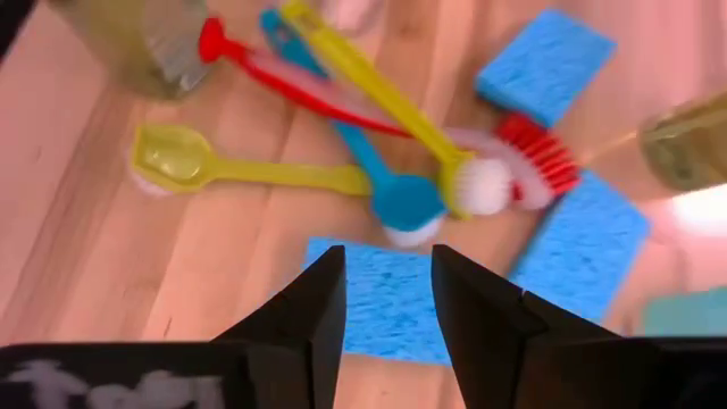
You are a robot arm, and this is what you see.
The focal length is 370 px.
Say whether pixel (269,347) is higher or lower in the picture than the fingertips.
lower
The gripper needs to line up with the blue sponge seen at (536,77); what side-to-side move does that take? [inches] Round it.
4 in to the right
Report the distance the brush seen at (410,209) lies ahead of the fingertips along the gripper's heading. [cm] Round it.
11 cm
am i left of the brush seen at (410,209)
yes
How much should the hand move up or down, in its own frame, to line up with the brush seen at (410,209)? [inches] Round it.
1 in down
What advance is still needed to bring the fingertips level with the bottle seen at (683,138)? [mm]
171 mm
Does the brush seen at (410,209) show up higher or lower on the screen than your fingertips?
higher
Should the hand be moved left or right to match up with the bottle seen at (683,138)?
right
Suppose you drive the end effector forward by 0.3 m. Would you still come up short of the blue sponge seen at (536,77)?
no
